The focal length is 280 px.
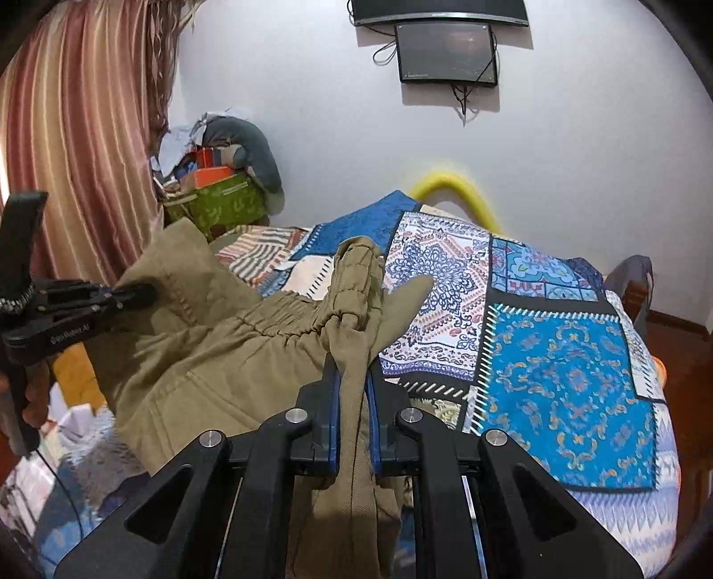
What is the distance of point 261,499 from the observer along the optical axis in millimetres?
47

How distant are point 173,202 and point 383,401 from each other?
1.55 m

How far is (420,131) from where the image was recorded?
1.02 m

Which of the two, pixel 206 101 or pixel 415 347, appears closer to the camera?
pixel 415 347

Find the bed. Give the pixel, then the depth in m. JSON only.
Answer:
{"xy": [571, 379], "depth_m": 0.223}

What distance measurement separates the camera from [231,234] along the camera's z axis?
0.90m

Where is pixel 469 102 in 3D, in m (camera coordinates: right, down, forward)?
(0.507, -0.804, 0.849)

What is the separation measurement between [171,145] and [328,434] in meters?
1.92

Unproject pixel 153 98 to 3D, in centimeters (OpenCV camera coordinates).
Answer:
(-126.6, -128.7, 109.0)

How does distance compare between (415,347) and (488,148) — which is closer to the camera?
(415,347)

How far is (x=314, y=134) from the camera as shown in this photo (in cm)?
120.3

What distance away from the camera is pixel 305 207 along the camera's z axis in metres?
1.47

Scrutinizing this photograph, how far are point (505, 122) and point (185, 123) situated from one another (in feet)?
6.45

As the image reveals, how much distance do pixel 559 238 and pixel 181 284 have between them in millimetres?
1409

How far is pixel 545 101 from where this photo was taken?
688 millimetres

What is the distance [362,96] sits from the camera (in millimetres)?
1011

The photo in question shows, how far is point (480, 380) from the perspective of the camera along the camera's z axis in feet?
0.86

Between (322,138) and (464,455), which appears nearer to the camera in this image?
(464,455)
